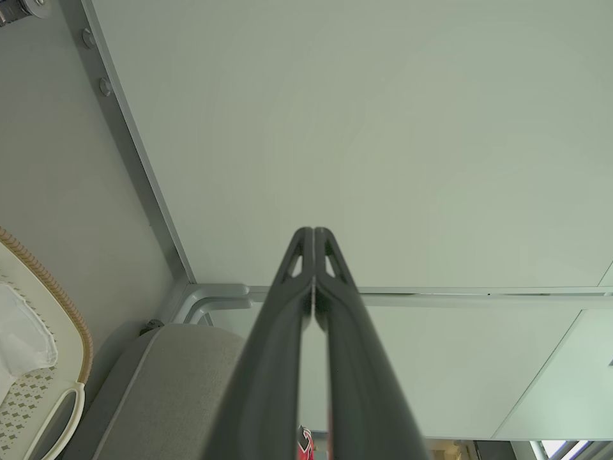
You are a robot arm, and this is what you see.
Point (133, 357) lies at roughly 0.665 metres from the camera.
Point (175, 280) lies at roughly 0.916 metres from the camera.
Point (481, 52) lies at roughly 0.543 metres from the camera.
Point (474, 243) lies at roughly 0.750 metres from the camera.
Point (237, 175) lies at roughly 0.707 metres from the camera.
